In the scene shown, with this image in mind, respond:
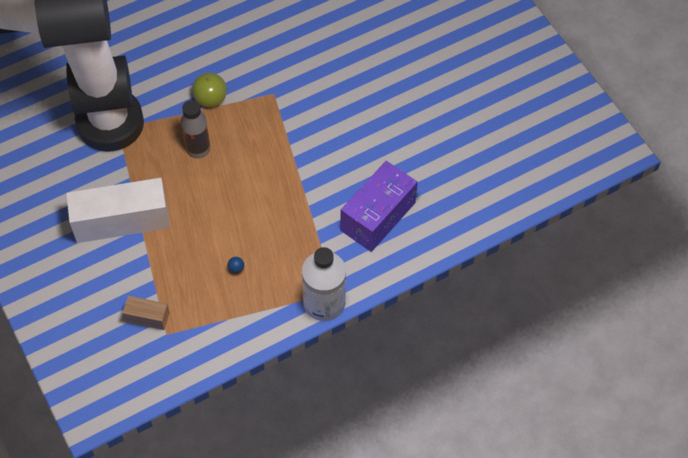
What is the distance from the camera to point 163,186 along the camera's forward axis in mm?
2140

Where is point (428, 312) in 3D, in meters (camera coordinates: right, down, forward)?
(0.185, 0.184, 2.820)

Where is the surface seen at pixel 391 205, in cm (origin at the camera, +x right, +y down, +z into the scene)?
(7.8, -3.9, 210.5)

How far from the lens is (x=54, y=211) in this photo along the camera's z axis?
217.8 cm

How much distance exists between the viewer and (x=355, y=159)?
223.3 centimetres

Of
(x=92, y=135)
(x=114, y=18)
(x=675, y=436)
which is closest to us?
(x=92, y=135)

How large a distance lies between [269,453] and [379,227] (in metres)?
0.765

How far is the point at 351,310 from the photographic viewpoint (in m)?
2.091

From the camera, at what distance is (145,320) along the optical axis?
2054 millimetres

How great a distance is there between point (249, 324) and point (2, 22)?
64.3 centimetres

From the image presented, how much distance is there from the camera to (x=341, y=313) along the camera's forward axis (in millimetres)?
2088

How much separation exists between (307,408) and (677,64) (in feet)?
4.167

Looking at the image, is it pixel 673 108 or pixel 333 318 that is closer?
pixel 333 318

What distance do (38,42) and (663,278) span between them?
4.754 feet

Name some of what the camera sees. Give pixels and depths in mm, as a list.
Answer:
- block [146,313]: 2048 mm
- ball [236,265]: 2100 mm

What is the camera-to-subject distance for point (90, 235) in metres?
2.135

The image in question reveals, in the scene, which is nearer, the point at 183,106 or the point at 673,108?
the point at 183,106

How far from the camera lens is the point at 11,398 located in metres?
2.716
